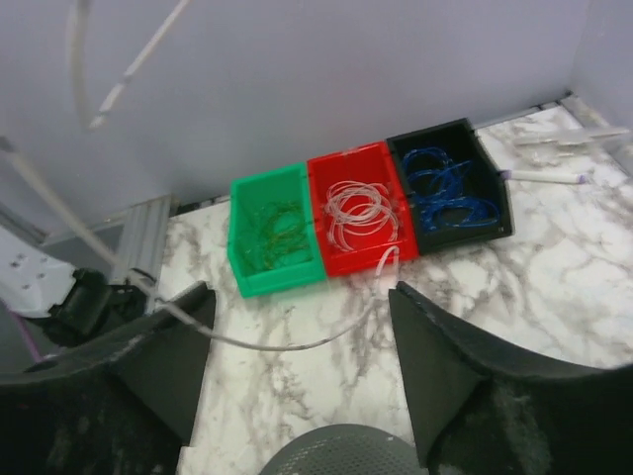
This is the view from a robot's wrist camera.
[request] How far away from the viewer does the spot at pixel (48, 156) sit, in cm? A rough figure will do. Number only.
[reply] 66
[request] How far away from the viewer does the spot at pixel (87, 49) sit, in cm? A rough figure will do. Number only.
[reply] 54
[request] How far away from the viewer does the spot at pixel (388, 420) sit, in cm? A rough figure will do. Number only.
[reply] 41
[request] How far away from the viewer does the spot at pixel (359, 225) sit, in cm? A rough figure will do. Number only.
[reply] 58
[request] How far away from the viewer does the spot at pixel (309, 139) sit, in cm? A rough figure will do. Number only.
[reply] 69
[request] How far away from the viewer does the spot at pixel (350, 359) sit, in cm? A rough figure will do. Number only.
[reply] 47
